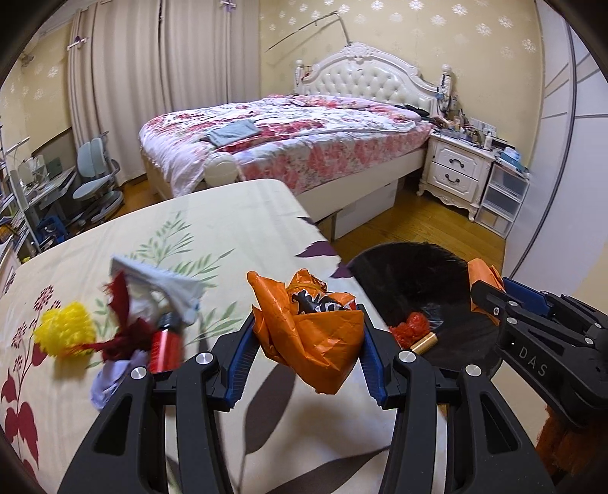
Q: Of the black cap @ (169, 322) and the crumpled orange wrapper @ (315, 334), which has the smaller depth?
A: The crumpled orange wrapper, by the look of it.
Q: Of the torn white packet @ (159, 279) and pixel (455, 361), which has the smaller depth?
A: The torn white packet @ (159, 279), by the look of it.
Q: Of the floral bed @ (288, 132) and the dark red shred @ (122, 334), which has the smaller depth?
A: The dark red shred, by the look of it.
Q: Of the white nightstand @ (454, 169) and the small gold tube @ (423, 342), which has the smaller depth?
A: The small gold tube, by the look of it.
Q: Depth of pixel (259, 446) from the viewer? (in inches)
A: 4.4 in.
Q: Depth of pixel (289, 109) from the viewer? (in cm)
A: I'd estimate 124.8 cm.
